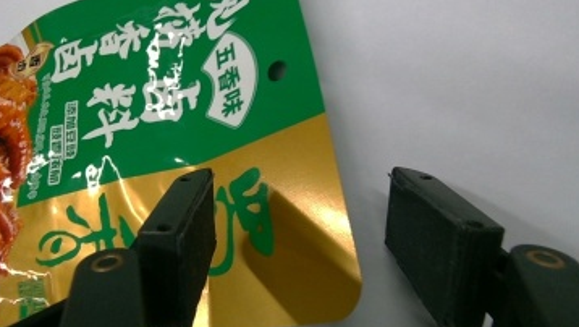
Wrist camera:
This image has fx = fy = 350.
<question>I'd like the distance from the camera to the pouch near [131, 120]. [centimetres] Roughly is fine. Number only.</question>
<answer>14</answer>
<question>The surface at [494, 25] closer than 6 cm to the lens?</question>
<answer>No</answer>
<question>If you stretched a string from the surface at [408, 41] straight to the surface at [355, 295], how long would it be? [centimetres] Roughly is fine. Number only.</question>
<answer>9</answer>
